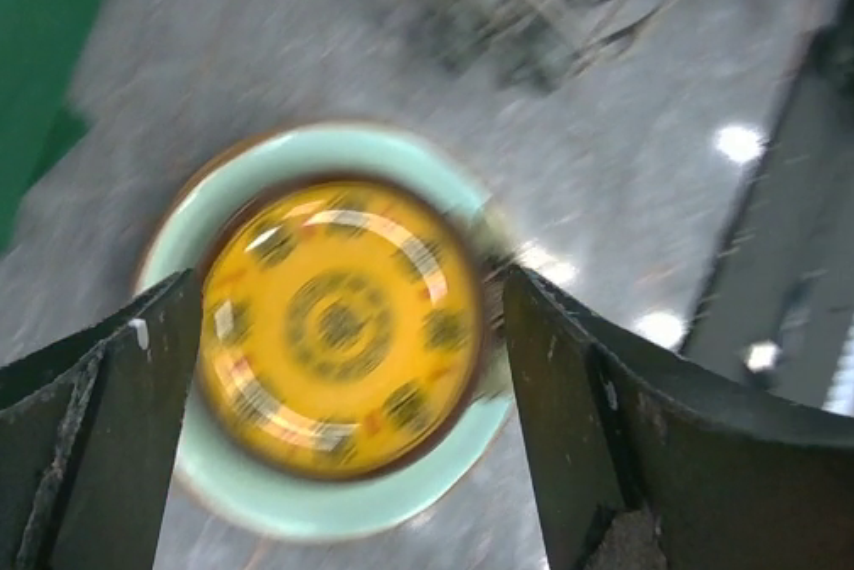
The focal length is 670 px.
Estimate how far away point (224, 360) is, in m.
0.31
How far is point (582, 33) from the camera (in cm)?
40.4
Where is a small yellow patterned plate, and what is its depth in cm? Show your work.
Position in the image: (343, 326)
Edges: (337, 479), (348, 176)
Size in the image = √((348 - 337)² + (479 - 176)²) = 303 px
Real size ≈ 14.5 cm
Depth = focal length · real size / size in the image = 670 · 14.5 / 303 = 32.1 cm
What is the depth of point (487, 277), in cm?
34.5
